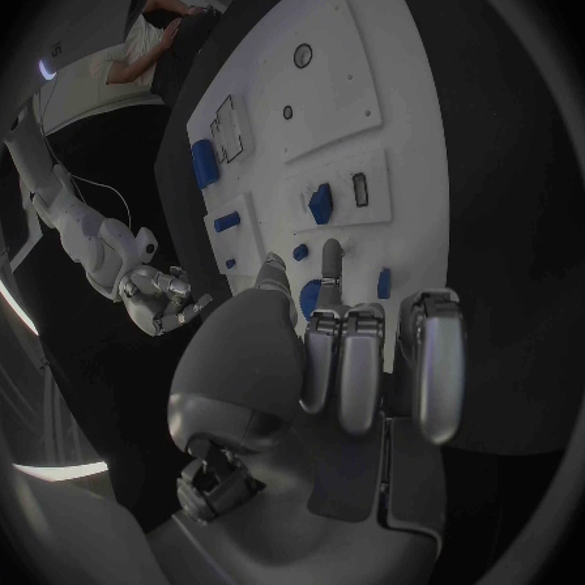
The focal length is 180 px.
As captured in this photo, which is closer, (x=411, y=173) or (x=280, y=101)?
(x=411, y=173)

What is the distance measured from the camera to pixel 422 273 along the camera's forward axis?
0.142m

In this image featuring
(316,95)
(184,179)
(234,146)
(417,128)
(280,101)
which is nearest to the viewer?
(417,128)

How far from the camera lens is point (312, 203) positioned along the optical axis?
0.501 feet

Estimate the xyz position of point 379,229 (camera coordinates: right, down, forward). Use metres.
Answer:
(0.083, -0.048, 0.154)

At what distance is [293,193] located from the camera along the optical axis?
0.187 metres

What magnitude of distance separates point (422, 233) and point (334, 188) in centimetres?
8.8

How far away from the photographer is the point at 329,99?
0.396ft

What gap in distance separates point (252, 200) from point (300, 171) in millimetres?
91

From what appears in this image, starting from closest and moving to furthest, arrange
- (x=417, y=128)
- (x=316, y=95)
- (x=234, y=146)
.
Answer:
(x=417, y=128), (x=316, y=95), (x=234, y=146)

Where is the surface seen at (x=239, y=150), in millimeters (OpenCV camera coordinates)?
(-66, -143, 190)

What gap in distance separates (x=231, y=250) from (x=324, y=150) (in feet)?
0.680

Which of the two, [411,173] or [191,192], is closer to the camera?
[411,173]

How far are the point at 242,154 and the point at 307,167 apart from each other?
9.4 centimetres

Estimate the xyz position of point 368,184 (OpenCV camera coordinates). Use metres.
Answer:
(0.067, -0.076, 0.136)

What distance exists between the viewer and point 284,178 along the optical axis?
0.195 metres

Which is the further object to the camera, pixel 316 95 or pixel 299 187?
pixel 299 187

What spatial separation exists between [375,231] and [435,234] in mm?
57

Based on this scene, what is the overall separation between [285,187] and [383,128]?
0.115 meters

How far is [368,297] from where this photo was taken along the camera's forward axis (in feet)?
0.624

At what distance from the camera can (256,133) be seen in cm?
18.9

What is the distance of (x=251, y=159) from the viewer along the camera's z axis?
21.1 centimetres

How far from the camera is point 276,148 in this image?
18.3 centimetres
